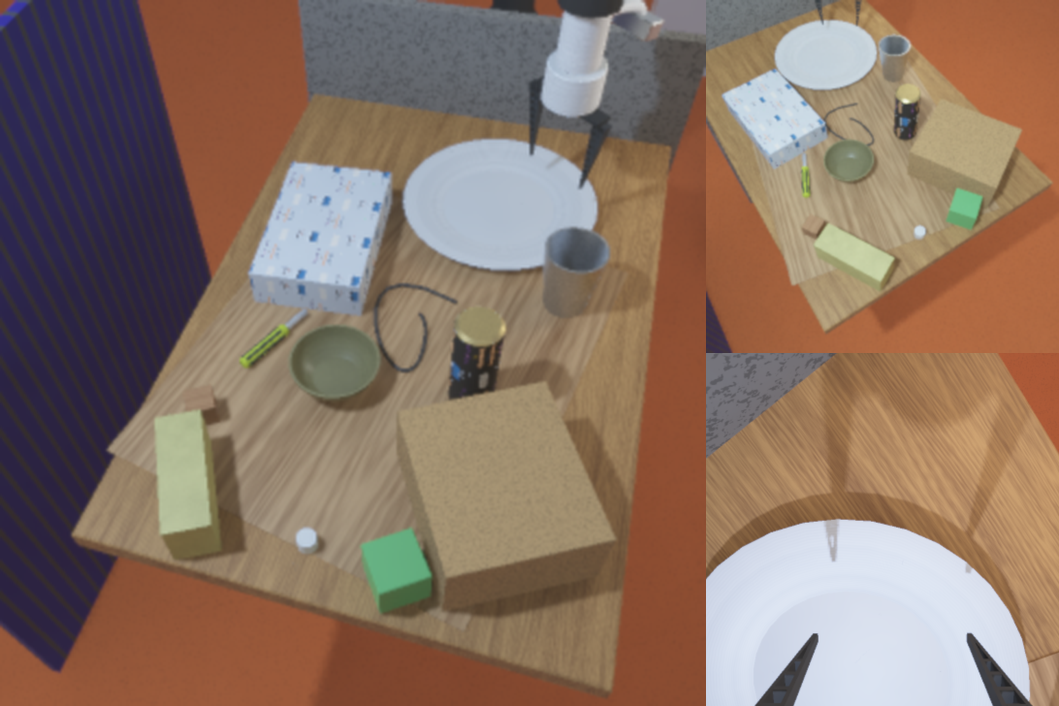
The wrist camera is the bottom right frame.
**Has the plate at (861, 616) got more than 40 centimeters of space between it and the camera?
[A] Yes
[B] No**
[B] No

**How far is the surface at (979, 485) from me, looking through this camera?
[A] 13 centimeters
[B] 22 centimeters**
[B] 22 centimeters

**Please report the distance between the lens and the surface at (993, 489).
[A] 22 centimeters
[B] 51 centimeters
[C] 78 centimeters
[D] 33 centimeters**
[A] 22 centimeters

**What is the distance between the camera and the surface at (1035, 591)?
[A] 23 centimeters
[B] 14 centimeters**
[A] 23 centimeters

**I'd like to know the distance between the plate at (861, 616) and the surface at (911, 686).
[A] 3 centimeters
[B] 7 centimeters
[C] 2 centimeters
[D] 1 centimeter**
[B] 7 centimeters

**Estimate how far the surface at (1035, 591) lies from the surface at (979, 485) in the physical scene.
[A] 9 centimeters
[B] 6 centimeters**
[A] 9 centimeters

